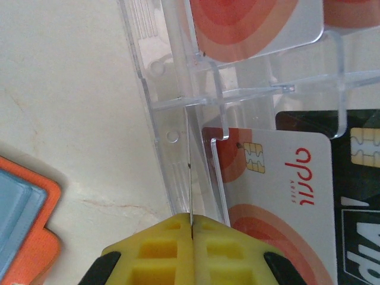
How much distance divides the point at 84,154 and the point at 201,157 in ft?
0.211

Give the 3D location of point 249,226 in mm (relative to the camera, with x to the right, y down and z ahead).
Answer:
(26, 36, 99)

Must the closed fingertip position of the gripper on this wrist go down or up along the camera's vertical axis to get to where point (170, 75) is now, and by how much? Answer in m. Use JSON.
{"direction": "up", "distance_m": 0.068}

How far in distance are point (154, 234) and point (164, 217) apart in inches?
2.72

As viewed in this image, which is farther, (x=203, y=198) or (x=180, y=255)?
(x=203, y=198)

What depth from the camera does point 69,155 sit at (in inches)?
5.01

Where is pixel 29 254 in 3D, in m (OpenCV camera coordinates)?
(-0.094, 0.066, 0.137)

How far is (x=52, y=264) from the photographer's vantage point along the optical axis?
0.142 metres

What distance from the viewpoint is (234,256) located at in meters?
0.072

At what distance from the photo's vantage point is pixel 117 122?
125 millimetres

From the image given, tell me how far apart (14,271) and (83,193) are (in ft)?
0.212

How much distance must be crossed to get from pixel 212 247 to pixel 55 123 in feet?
0.334

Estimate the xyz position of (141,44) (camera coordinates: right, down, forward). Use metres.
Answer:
(-0.024, -0.049, 0.117)

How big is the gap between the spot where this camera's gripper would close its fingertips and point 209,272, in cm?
3.8

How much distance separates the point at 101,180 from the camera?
132mm

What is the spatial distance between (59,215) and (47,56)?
0.088 metres

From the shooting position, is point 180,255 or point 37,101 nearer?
point 180,255

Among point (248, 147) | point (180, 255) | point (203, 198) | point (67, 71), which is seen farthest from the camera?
point (203, 198)

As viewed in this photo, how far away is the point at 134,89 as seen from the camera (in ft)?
0.400

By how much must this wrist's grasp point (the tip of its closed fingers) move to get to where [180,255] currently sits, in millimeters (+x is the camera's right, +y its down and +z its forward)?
(-4, -3, -31)

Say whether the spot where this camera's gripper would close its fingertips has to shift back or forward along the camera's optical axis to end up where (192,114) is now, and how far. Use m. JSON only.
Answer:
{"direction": "forward", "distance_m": 0.030}

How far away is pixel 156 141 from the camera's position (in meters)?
0.129

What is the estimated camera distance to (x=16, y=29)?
0.363 ft

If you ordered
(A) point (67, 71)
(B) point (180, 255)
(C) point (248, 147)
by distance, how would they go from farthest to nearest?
(A) point (67, 71)
(C) point (248, 147)
(B) point (180, 255)

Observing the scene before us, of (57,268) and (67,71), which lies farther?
(57,268)

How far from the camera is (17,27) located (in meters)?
0.110

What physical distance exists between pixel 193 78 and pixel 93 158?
7.0 centimetres
